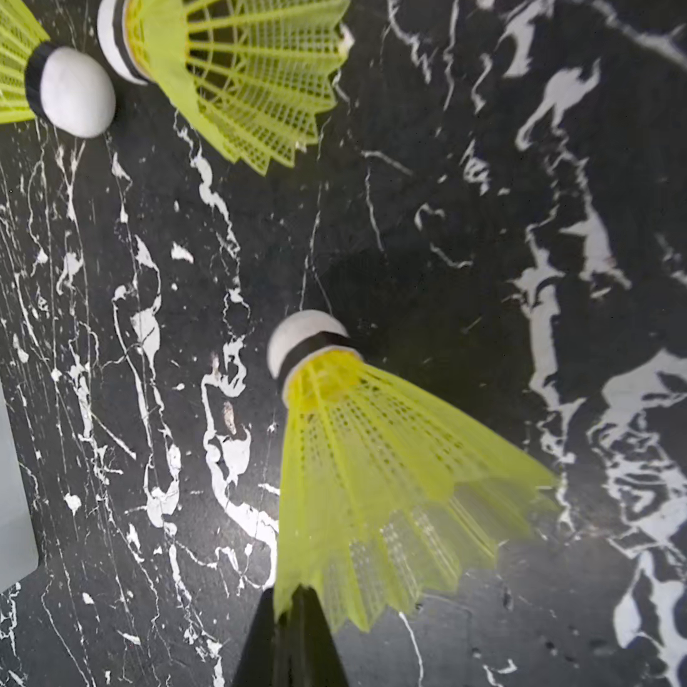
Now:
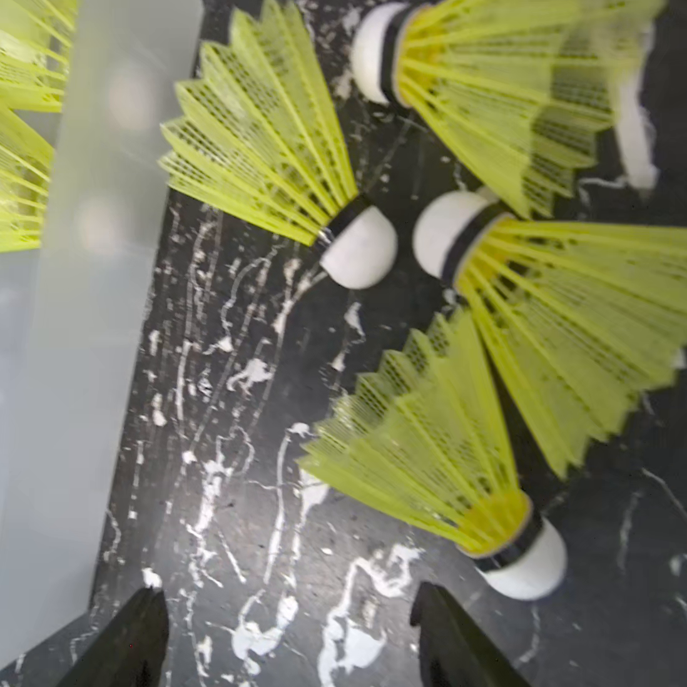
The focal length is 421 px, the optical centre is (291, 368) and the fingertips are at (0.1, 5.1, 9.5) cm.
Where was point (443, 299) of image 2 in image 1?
[171, 107]
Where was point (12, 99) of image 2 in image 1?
out of view
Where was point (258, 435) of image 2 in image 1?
[95, 320]
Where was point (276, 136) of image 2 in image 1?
out of view
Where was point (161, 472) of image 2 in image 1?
[43, 401]
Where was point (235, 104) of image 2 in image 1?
out of view
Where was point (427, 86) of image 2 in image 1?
out of view
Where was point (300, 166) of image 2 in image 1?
out of view
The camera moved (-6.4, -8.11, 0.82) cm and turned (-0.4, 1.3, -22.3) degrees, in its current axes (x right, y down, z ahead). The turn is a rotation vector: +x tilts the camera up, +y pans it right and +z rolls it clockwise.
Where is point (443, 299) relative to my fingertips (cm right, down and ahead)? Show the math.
Same point in image 1: (171, 107)
Lens distortion: small
Corrected for the turn = (171, 107) rotated by (0.4, -1.3, 22.3) degrees = (270, 74)
Shift in y = 74 - 299 = -225 px
Pixels from centre = 74 - 368 = -294 px
Depth = (focal length · move down - pixels from centre · move ahead) / shift = (421 · (-8.11) - (-294) · 0.82) / (-225) = (-3414.31 - (-241.08)) / (-225) = -3173.23 / (-225) = 14.1 cm
Right of the camera = (x - centre x) · depth / focal length = (443 - 291) · 14.1 / 421 = 5.1 cm
Down from the camera = (y - centre y) · depth / focal length = (299 - 368) · 14.1 / 421 = -2.3 cm
Offset = (right, down, depth) - fingertips = (5.1, -2.3, 14.1) - (0.1, 5.1, 9.5) = (5.0, -7.4, 4.6) cm
Between the fingers? no
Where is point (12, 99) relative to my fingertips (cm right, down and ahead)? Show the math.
Same point in image 1: out of view, so can't triangulate
Depth by eye ≈ 18.1 cm
Right of the camera ≈ -12.0 cm
Down from the camera ≈ -10.9 cm
Offset = (right, down, depth) - fingertips = (-12.0, -10.9, 18.1) - (0.1, 5.1, 9.5) = (-12.1, -16.0, 8.6) cm
Between the fingers? no
